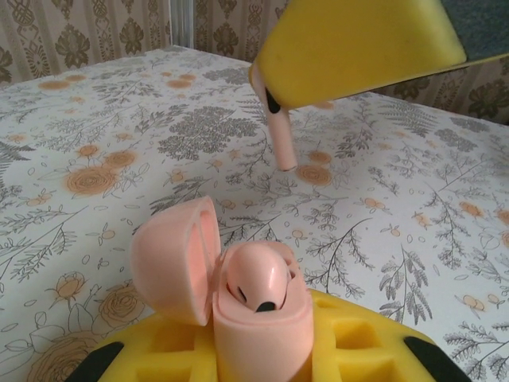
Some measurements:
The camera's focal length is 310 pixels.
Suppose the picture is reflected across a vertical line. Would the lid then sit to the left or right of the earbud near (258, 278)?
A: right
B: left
A
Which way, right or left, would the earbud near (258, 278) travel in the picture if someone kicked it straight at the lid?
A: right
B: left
B
